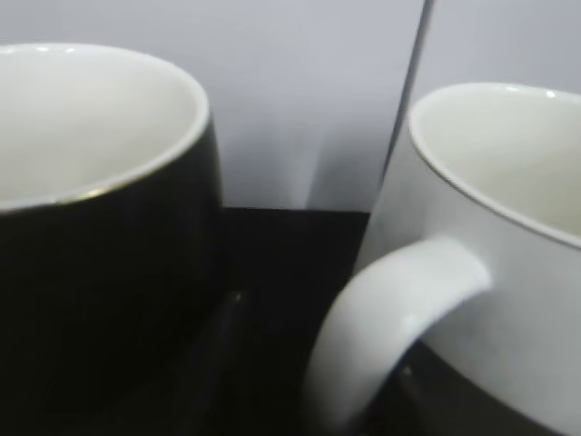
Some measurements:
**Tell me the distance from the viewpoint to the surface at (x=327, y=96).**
0.212 m

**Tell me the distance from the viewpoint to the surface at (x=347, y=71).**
0.205 m

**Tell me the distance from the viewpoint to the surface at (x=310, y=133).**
0.224 m

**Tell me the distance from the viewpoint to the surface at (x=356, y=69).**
0.204 m

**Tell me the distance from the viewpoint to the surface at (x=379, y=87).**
0.210 m

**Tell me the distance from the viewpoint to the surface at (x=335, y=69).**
0.204 m

